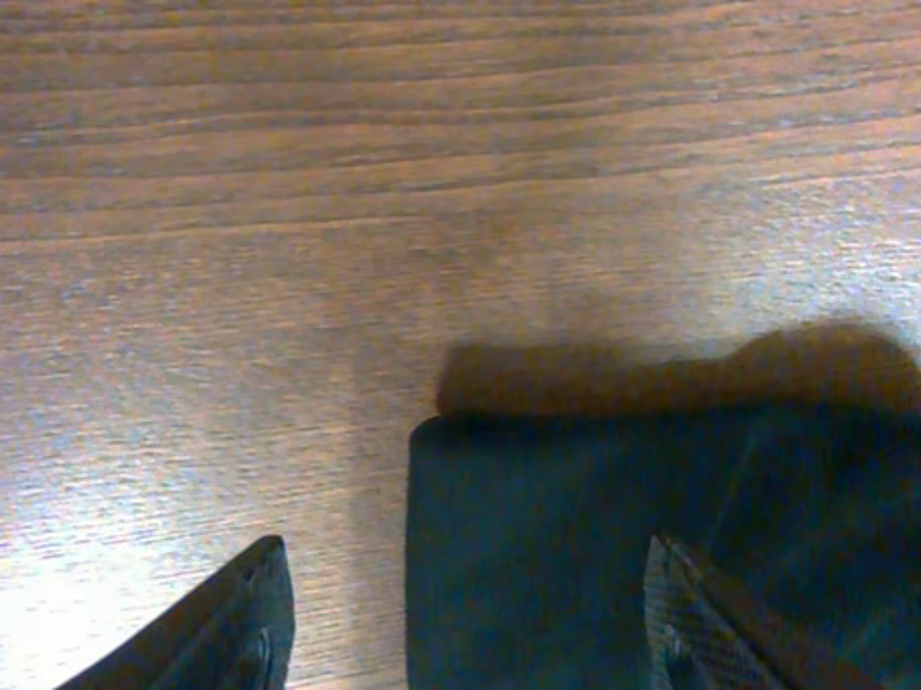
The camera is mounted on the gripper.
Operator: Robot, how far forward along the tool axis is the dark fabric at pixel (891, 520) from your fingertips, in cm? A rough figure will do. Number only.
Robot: 7
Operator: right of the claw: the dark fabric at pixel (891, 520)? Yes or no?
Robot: yes
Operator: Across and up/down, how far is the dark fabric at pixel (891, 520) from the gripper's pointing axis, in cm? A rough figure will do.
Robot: right 13, then down 6
